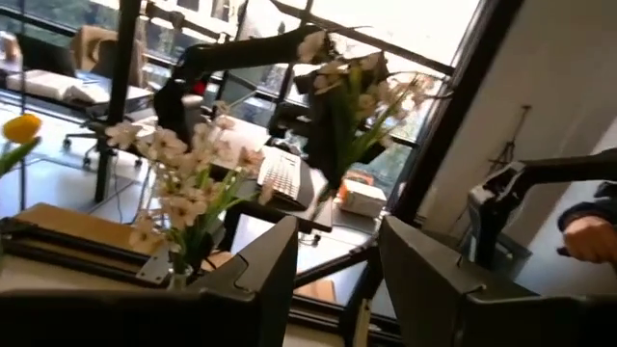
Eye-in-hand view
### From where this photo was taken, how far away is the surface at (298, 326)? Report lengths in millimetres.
Approximately 643mm.

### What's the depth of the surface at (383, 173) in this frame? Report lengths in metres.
3.458m.

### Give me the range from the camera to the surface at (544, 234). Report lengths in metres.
I'd estimate 2.820m.

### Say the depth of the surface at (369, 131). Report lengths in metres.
Looks like 0.430m.

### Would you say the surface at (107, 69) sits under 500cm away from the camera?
Yes.

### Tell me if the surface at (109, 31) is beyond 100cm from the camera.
Yes.

